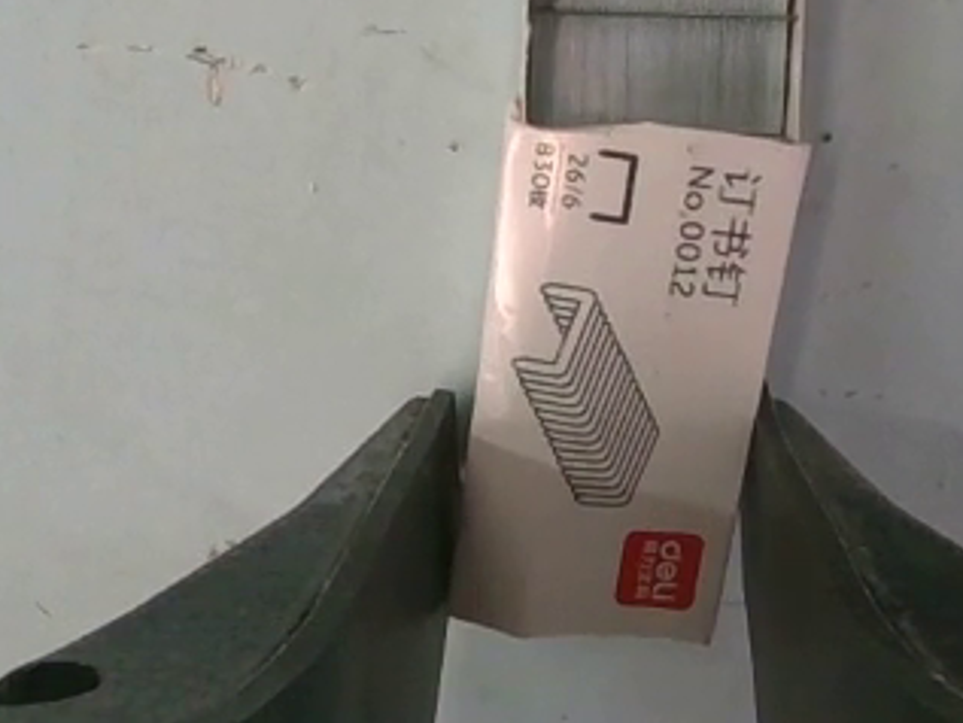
(1) Before I do anything, I need to know how wide the printed sleeve is. [centimetres] Format: JSON
Solution: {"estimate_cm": 2.8}
(2) How long does the printed sleeve measure from end to end? [centimetres] Format: JSON
Solution: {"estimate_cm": 5.2}
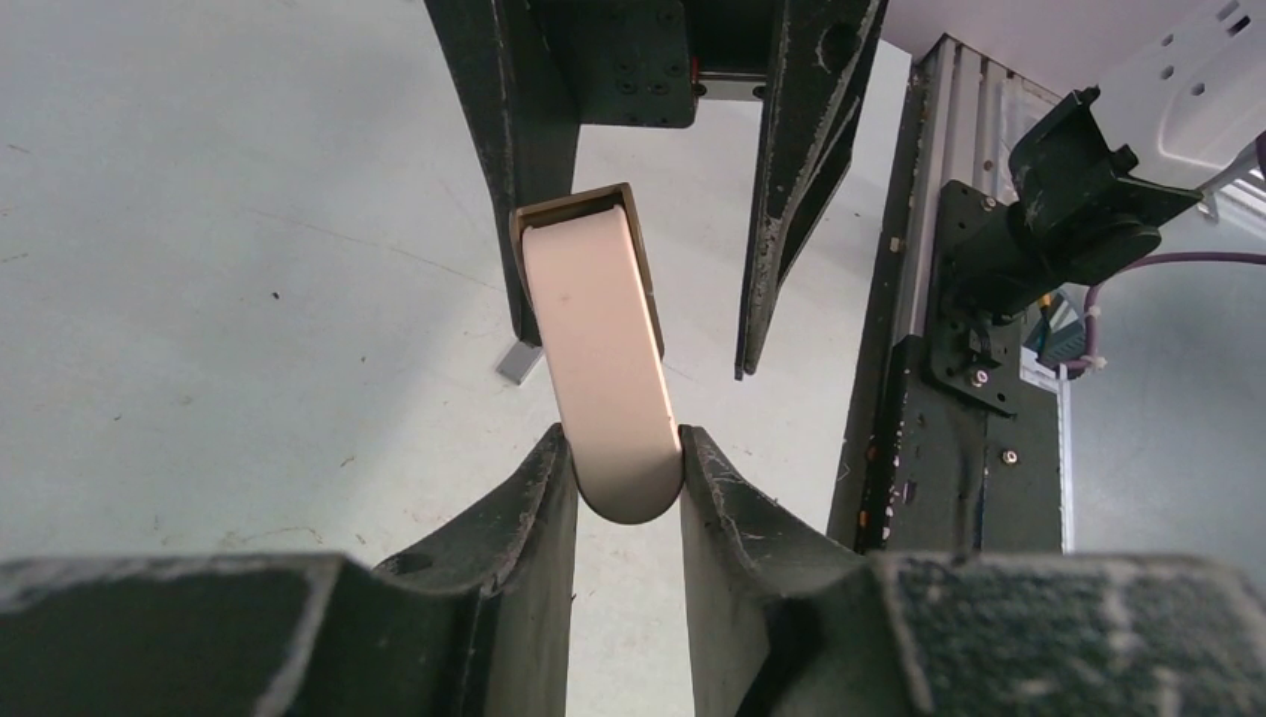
(3) Before I do anything, I need to know how wide the small grey-beige stapler is. [centimetres] Format: JSON
Solution: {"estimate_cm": 2.2}
(4) How long does the small grey-beige stapler measure from end to end? [centimetres] Format: JSON
Solution: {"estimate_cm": 7.1}
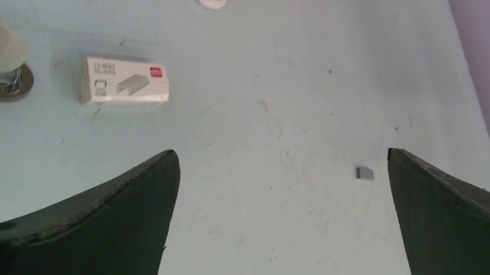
(5) Before I do anything, I need to know how wide the small white staple box is. [centimetres] Format: JSON
Solution: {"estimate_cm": 2.9}
(6) How long does the small white staple box measure from end to end? [centimetres] Format: JSON
Solution: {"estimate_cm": 5.6}
